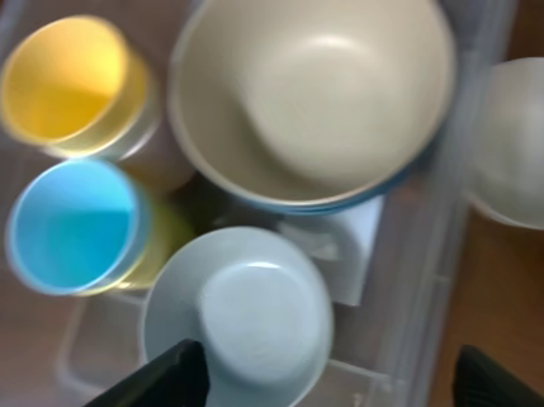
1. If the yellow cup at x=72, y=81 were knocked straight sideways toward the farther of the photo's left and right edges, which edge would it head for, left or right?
right
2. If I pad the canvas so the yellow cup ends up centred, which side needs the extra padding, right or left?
left
